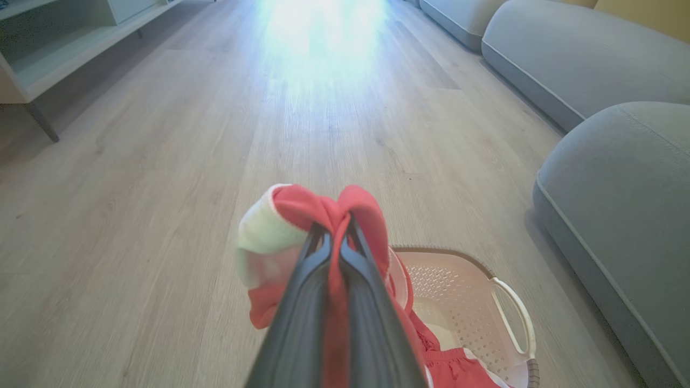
<question>Depth ordering question: the spot at pixel [457, 116] in front of the basket at [464, 286] relative to the camera? Yes or no?</question>
<answer>No.</answer>
<question>Between the spot at pixel [213, 178] and the spot at pixel [219, 75], which is nearer the lens?</question>
<answer>The spot at pixel [213, 178].</answer>
<question>closest to cam between the spot at pixel [363, 69] and the spot at pixel [439, 288]?</question>
<answer>The spot at pixel [439, 288].</answer>
<question>The spot at pixel [609, 179] is how far from the camera?</question>
<answer>47.4 cm.</answer>
<question>Guess how far the spot at pixel [122, 368] is from the lens.</question>
<answer>42.3 cm.</answer>
